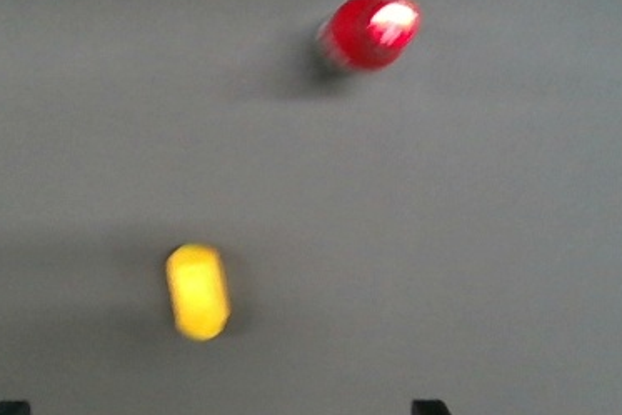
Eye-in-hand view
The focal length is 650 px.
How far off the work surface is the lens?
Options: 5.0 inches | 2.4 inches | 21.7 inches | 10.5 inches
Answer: 21.7 inches
